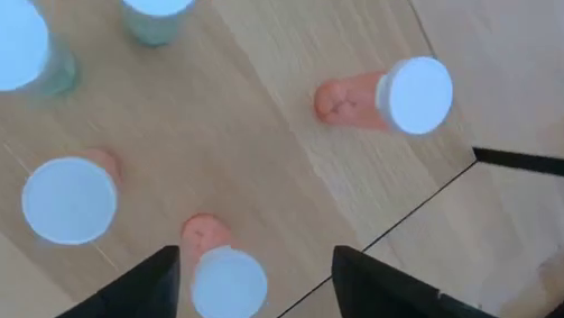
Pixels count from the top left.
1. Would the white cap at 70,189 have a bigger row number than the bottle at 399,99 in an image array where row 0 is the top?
yes
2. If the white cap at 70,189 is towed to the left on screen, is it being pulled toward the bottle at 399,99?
no
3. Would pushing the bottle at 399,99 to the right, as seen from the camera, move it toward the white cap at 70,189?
no
